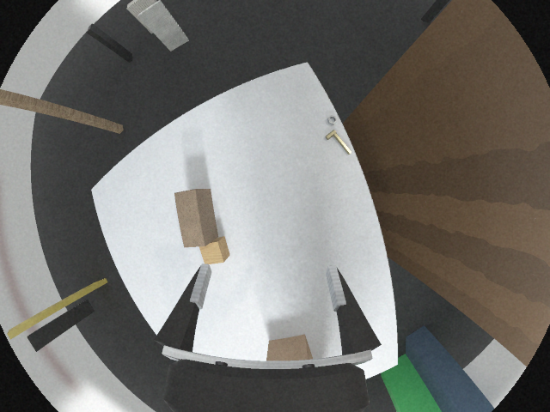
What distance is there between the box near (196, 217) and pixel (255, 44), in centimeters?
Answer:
About 141.1 centimeters
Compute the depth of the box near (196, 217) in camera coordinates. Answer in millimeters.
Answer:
About 219 millimeters
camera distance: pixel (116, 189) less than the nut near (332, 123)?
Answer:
No
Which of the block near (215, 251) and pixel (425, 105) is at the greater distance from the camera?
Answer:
Pixel (425, 105)
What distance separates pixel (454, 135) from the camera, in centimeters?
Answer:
About 24.1 centimeters
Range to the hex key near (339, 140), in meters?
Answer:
About 0.244 meters
